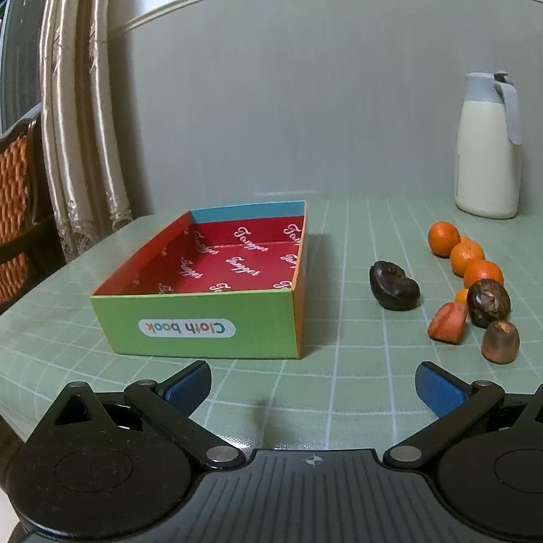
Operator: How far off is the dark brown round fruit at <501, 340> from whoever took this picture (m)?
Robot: ~0.197 m
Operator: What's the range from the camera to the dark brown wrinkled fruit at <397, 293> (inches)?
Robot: ~10.6 in
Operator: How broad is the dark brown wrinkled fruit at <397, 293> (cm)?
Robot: ~5.5 cm
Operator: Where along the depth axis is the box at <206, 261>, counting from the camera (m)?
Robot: ~0.398 m
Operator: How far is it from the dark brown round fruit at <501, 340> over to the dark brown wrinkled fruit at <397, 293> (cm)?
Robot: ~10.2 cm
